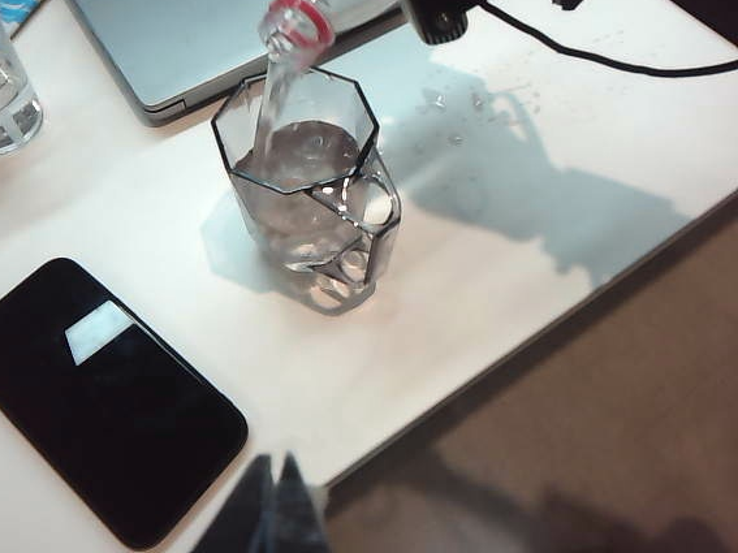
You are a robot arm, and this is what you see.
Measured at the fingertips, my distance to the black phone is 10 in.
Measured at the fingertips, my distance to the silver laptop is 17 in.
